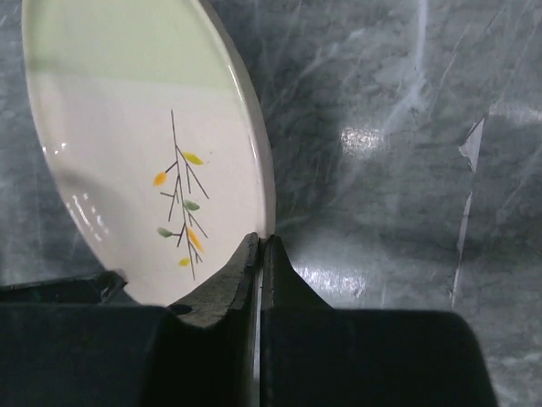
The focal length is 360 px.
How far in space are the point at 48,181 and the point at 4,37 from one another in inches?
4.66

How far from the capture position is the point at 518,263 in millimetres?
180

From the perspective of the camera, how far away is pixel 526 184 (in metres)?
0.175

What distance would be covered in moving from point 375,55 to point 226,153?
0.101m

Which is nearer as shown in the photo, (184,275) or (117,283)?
(184,275)

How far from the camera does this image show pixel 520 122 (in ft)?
0.565

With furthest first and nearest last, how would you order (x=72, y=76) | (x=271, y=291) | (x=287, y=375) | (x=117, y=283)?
(x=117, y=283), (x=72, y=76), (x=271, y=291), (x=287, y=375)

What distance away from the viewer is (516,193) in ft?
0.579

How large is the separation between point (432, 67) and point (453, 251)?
9.7 cm

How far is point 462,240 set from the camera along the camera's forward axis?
188 mm

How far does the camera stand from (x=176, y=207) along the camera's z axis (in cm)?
19.2

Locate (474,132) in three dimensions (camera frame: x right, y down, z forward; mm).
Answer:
(104, -36, 180)

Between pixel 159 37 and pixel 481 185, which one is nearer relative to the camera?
pixel 159 37

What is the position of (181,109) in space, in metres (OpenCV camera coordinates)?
(-0.041, -0.044, 0.166)

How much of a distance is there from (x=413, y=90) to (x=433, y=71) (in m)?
0.013

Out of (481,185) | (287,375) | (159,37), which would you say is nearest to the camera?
(287,375)

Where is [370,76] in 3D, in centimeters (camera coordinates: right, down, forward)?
(5.4, -6.9, 19.4)

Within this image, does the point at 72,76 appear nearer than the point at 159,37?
No

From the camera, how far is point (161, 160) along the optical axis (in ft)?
0.613

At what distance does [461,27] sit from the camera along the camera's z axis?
17.6 cm

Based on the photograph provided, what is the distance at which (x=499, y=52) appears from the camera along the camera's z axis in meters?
0.171

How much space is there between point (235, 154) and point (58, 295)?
0.163 metres

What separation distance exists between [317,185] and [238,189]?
0.067m
